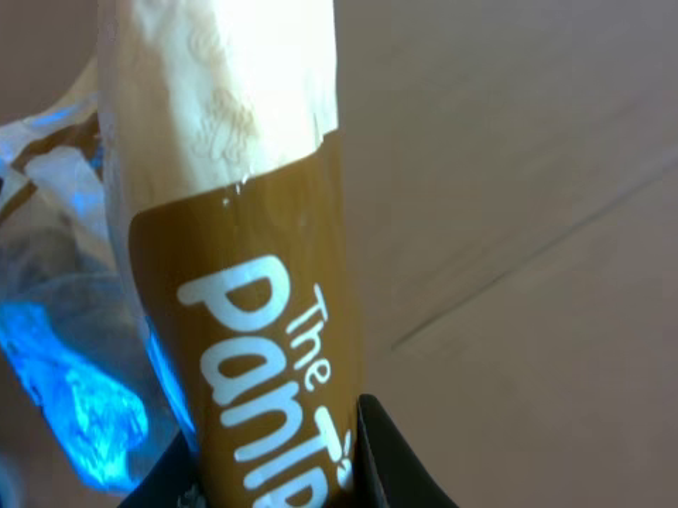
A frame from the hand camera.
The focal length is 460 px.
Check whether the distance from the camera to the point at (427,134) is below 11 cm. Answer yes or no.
No

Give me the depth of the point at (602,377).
24.1 cm

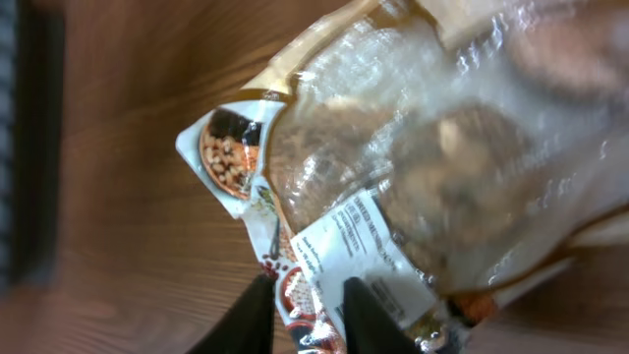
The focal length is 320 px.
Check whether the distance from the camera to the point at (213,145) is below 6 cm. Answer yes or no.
No

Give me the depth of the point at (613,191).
9.7 cm

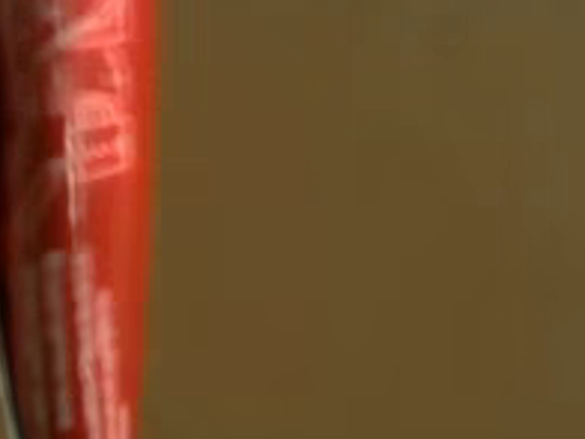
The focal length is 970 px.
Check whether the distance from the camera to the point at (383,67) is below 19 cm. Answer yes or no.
No

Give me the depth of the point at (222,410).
60.6 cm

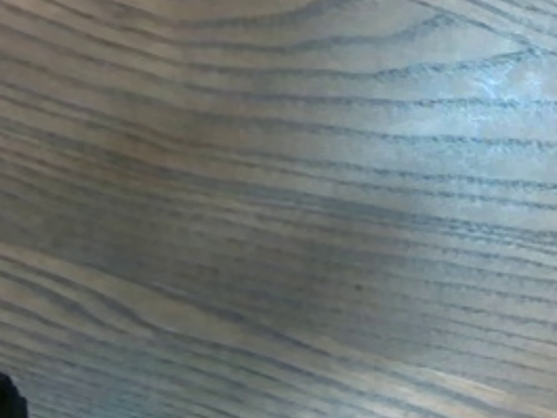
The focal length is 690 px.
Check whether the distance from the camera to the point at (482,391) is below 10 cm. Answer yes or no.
No

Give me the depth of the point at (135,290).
24.9 cm

